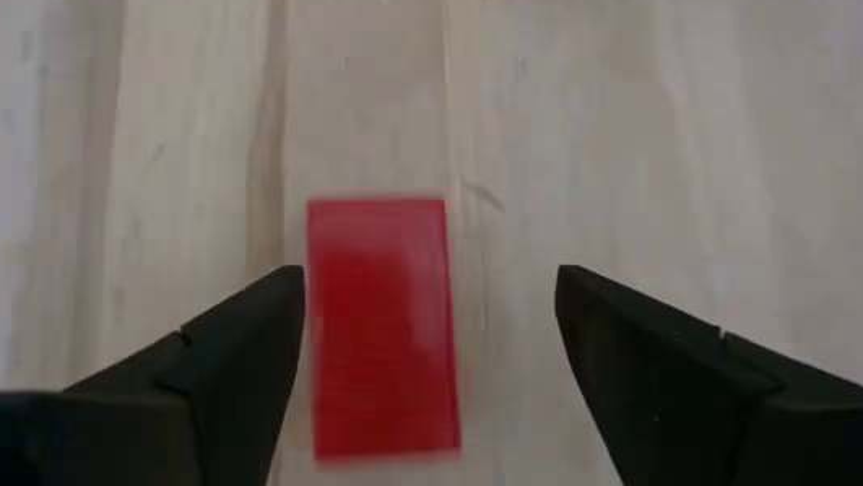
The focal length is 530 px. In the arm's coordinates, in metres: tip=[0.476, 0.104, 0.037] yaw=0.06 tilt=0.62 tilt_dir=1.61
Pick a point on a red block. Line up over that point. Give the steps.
Red block: at (379, 327)
Going straight down, the gripper lands at: (422, 290)
Error right in the image ≈ -0.010 m
Error up in the image ≈ -0.008 m
Image right, in the arm's axes = (cos(yaw), sin(yaw)) = (cos(0.06), sin(0.06)) = (0.998, 0.060)
Image up, in the arm's axes = (-sin(yaw), cos(yaw)) = (-0.060, 0.998)
Move = error right × image right + error up × image up = -0.010 × (0.998, 0.060) + (-0.008) × (-0.060, 0.998) = (-0.010, -0.009) m
Target = tip + move = (0.476, 0.104) + (-0.010, -0.009) = (0.466, 0.095) m
Distance to move = √((-0.010)² + (-0.009)²) = 0.013 m
Lined up before moving (within 0.02 m)? 0.013 < 0.02, so yes
